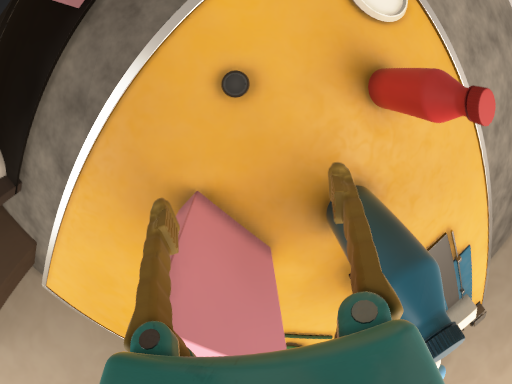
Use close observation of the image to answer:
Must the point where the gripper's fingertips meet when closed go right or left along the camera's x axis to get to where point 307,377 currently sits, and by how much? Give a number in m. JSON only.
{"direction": "right", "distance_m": 0.017}

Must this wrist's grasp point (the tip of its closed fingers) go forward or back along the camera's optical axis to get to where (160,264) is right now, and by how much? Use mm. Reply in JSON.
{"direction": "back", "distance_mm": 63}

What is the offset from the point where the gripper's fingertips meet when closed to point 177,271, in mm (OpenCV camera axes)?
(-67, 68, 12)

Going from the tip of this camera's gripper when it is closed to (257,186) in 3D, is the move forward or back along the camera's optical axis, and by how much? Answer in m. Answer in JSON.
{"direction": "forward", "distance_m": 0.153}

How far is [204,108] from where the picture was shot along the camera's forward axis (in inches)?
10.84

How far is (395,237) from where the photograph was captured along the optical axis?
0.212 meters

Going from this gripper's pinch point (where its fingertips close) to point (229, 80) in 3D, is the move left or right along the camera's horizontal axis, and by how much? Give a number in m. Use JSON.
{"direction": "left", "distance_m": 0.027}

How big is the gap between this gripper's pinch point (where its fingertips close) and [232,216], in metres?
0.179

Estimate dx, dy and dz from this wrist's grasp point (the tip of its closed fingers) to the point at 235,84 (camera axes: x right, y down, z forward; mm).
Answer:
(-20, -133, 71)

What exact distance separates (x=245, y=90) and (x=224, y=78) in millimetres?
29

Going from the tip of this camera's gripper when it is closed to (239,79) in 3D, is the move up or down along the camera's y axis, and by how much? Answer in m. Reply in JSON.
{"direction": "up", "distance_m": 0.138}

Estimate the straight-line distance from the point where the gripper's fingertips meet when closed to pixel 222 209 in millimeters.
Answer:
175

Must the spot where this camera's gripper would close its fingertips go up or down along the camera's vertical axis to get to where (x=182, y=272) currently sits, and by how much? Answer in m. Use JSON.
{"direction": "down", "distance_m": 0.070}

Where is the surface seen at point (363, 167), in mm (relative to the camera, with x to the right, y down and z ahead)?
(168, -38, 324)

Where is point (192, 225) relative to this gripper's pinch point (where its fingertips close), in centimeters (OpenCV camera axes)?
(-7.0, 3.5, 8.1)

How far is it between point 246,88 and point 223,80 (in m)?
0.029

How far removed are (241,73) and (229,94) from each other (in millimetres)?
29

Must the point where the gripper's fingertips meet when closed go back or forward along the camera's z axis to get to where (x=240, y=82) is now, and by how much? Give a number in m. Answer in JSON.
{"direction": "forward", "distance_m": 0.071}

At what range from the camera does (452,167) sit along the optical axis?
1.087ft

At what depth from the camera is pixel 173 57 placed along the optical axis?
0.792 feet
